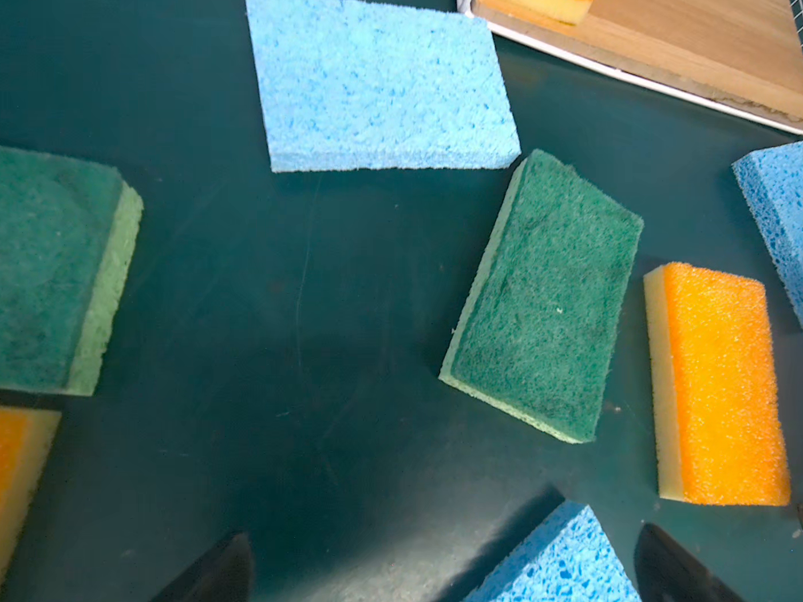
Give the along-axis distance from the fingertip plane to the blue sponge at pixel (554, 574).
Approximately 2.8cm

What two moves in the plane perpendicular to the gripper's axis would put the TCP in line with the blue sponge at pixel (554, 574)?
Right: 4.3cm; down: 6.8cm

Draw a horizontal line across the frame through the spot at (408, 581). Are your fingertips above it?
Yes

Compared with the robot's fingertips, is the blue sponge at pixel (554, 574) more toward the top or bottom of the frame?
Bottom

